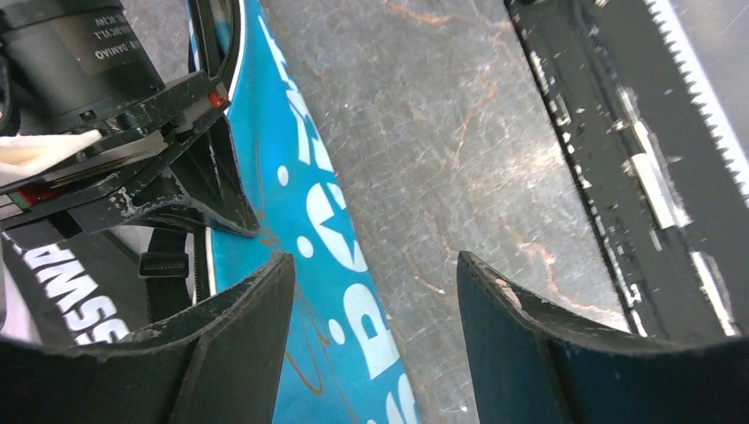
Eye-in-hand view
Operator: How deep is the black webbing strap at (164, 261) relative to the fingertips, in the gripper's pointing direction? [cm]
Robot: about 2.9 centimeters
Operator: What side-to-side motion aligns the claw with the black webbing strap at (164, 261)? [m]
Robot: 0.113 meters to the left
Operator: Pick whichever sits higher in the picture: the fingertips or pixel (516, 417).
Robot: the fingertips
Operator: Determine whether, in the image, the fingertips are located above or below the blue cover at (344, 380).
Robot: above
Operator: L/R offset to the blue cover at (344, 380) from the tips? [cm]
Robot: 2.2 centimeters to the left
